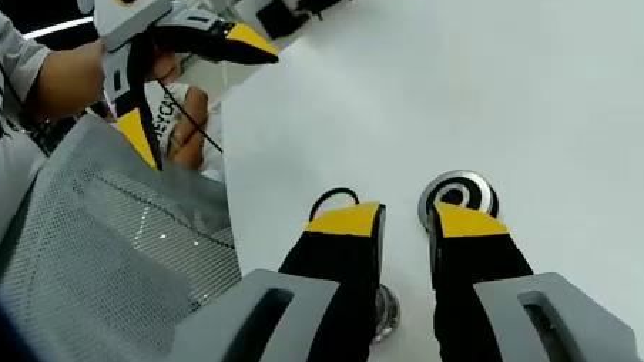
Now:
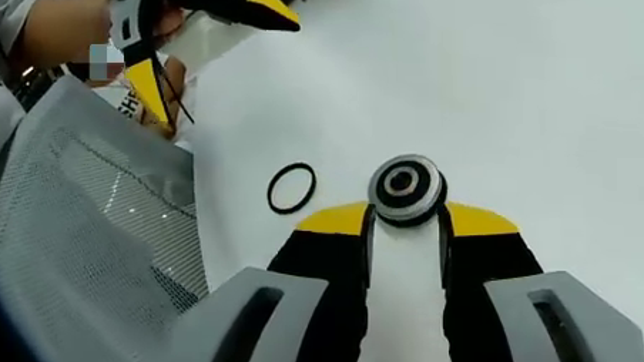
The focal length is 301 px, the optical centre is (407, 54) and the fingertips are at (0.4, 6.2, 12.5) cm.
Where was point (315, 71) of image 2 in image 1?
[339, 90]
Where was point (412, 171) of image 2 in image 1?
[458, 187]
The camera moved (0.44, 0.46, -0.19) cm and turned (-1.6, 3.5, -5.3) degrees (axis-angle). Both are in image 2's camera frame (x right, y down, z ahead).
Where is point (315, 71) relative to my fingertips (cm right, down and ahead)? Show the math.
Same point in image 1: (339, 90)
Lens distortion: small
Without the rotation = (339, 90) rotated by (1.6, -3.5, 5.3) degrees = (317, 75)
Parallax in y = 75 - 71 = 4 px, too small to triangulate
Estimated depth ≈ 33.1 cm
Right of the camera ≈ -10.5 cm
Down from the camera ≈ 2.0 cm
From the fingertips = (right, down, depth) - fingertips = (-10.5, 2.0, 33.1) - (0.4, 6.2, 12.5) = (-10.9, -4.2, 20.6) cm
Between the fingers? no
